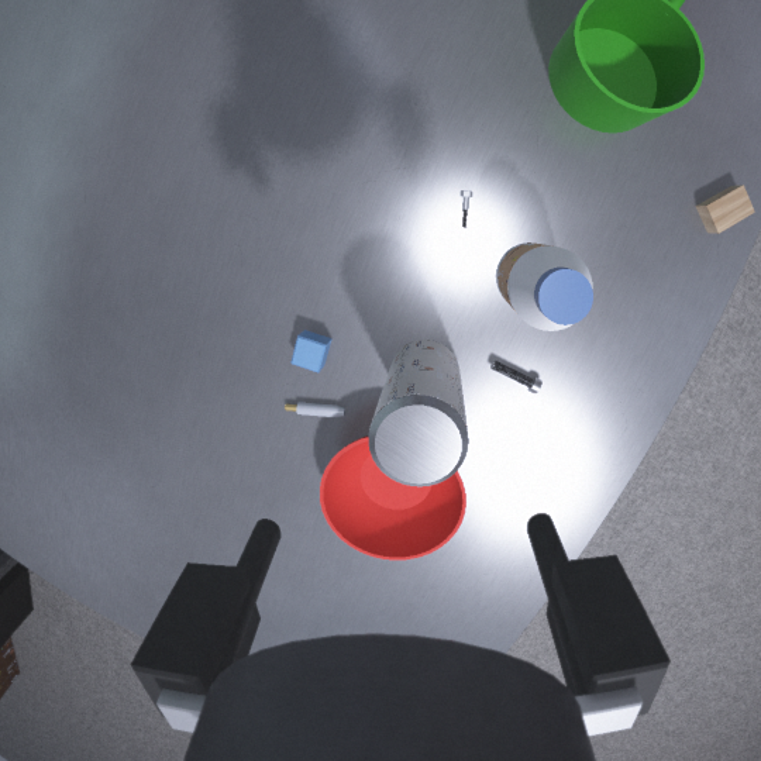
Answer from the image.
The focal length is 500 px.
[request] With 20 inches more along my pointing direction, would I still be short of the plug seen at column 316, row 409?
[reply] No.
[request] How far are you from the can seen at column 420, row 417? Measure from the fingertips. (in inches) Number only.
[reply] 3.4
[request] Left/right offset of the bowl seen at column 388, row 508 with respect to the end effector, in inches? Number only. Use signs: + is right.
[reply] -0.9
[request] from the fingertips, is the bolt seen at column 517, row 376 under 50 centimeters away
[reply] Yes.
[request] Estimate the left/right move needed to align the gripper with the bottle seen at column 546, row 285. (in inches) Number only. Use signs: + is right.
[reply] 2.8
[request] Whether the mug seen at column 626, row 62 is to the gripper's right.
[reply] Yes.
